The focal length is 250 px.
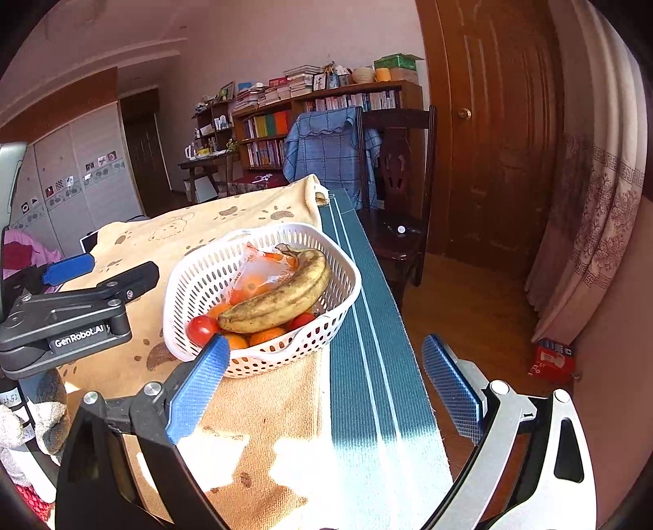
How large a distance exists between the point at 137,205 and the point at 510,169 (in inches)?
170.21

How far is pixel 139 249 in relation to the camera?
44.8 centimetres

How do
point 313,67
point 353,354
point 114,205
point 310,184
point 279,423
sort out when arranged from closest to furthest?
point 279,423 → point 353,354 → point 310,184 → point 313,67 → point 114,205

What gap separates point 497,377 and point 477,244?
849mm

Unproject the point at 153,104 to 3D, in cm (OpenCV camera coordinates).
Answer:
(-352.0, -337.9, 347.5)

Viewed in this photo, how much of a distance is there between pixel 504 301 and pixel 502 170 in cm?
72.1

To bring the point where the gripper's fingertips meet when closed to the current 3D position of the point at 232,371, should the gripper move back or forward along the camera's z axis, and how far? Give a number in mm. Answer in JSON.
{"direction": "forward", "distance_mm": 41}

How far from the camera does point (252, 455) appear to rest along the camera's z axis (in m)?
0.145

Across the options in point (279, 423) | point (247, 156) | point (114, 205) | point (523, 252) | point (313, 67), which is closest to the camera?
point (279, 423)

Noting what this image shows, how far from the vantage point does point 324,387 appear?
0.189 m

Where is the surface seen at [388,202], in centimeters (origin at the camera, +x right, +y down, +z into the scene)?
(33.3, -33.5, 122.9)

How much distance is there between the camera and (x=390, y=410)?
172 millimetres

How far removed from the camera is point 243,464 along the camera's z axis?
5.42 inches

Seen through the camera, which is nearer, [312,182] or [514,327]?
[312,182]

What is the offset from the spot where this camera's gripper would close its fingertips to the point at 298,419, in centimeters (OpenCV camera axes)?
(-2.1, 8.1, 4.0)

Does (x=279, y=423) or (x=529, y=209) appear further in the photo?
(x=529, y=209)

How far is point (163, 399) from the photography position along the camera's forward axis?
2.42 inches

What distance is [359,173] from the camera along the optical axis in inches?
48.75

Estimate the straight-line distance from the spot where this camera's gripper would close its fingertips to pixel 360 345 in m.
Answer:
0.114

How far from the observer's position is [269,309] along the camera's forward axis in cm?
18.8

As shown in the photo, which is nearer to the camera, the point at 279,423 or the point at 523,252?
the point at 279,423

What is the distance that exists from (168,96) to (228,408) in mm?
5194

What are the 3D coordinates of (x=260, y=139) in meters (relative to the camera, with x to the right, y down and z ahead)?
(-0.523, -1.080, 1.876)

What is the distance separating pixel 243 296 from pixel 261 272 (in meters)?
0.029

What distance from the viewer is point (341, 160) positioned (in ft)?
4.150

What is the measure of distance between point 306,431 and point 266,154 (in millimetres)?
2161

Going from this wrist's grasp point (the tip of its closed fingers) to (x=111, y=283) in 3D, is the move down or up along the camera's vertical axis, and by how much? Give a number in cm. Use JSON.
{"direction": "up", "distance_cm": 2.8}
